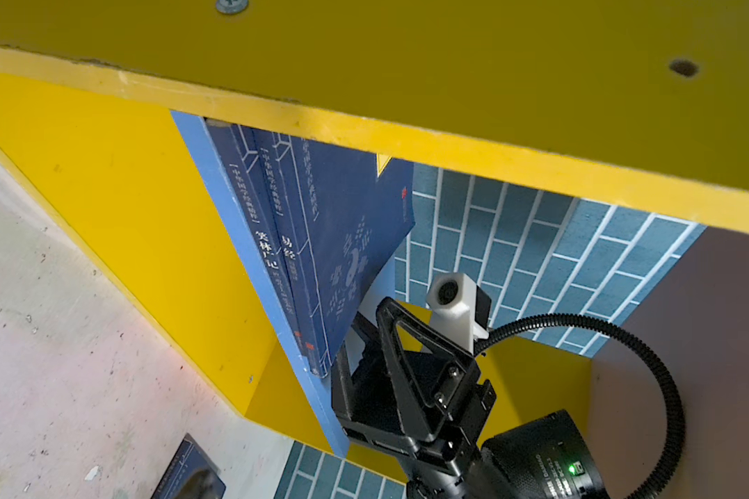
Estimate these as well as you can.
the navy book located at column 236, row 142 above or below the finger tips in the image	above
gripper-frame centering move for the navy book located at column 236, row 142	left: 0.035m, up: 0.038m
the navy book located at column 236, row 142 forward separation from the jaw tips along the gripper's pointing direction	0.081m
